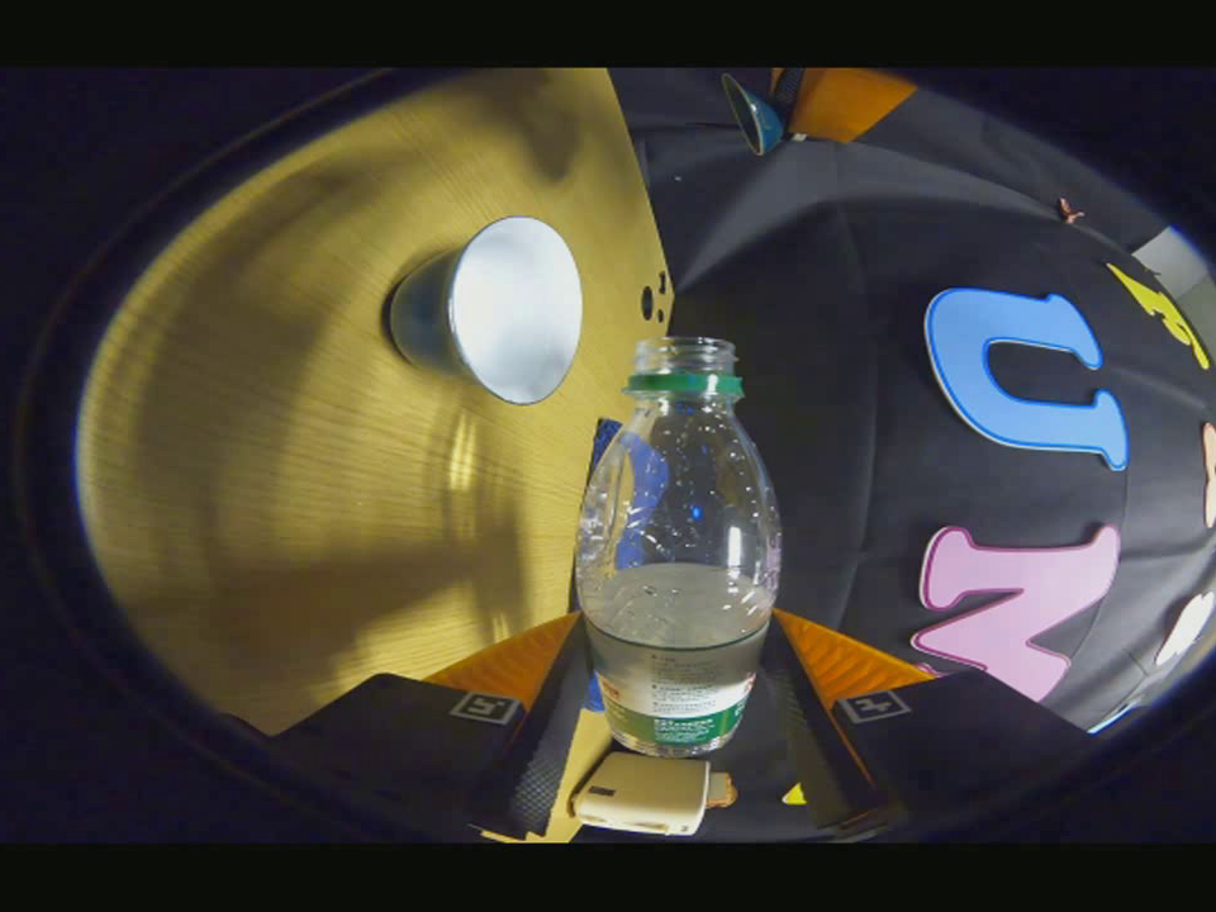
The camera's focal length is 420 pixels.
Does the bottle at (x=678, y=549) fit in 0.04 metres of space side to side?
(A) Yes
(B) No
(B) No

